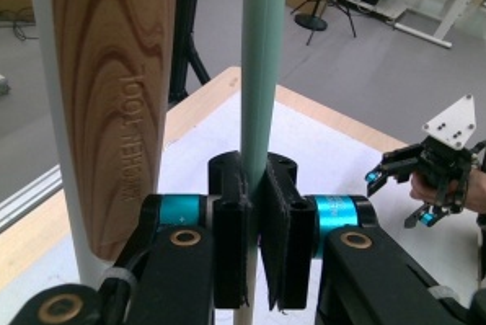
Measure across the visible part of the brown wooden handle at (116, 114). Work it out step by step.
Physical size ≈ 2.1 cm
Edges: (66, 114), (163, 114)
Size in the image = 163 - 66 = 97 px
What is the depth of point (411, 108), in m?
2.104
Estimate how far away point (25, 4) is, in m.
1.977
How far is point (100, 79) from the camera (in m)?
0.068
